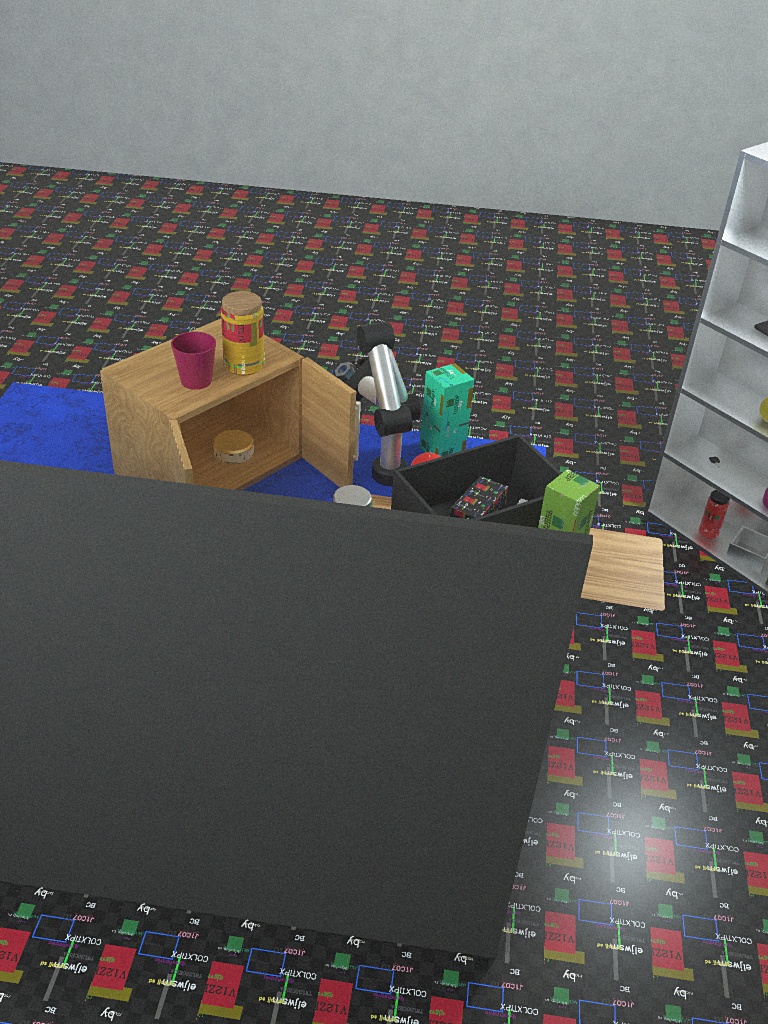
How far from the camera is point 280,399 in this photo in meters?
2.235

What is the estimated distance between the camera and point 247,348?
79.87 inches

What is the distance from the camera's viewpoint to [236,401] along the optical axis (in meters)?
2.358

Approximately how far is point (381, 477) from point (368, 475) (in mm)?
49

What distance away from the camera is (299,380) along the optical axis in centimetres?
215.9

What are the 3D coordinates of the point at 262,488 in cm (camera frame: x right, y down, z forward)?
(-25.3, -4.9, 220.1)

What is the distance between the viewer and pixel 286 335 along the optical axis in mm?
3957

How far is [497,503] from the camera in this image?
82.37 inches

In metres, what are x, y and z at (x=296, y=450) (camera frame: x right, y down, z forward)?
(-0.189, -0.133, 2.278)

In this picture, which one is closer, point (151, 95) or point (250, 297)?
point (250, 297)

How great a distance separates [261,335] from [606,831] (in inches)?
51.95

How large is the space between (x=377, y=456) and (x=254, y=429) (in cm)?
28.1

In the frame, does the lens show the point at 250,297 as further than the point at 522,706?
Yes

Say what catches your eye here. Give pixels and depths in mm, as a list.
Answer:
- can (233, 447): 2224 mm
- cup (194, 358): 1968 mm

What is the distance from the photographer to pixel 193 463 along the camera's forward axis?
223.2 cm

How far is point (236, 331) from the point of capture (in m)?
2.004

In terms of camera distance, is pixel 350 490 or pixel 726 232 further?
pixel 726 232

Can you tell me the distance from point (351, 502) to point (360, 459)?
0.335 metres
